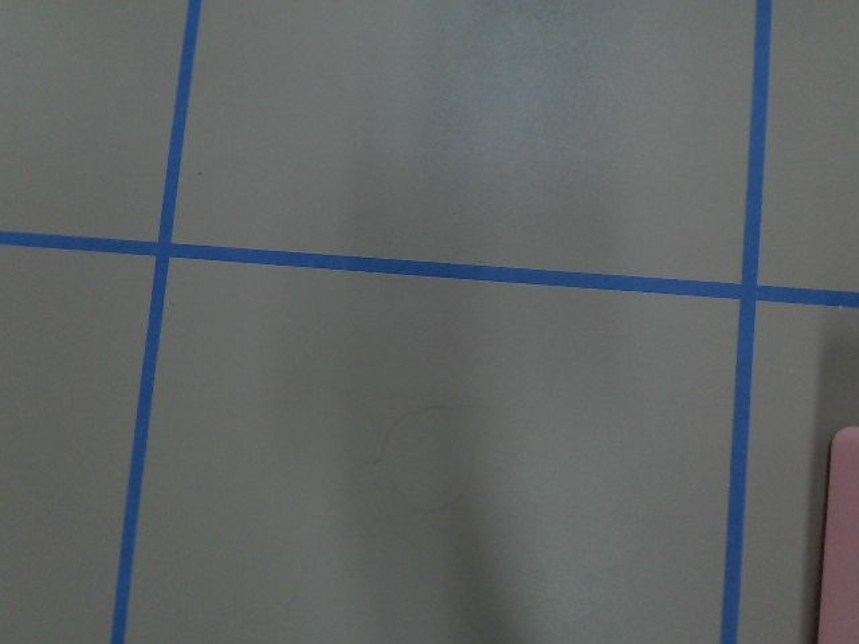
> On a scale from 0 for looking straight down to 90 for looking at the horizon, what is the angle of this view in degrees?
7
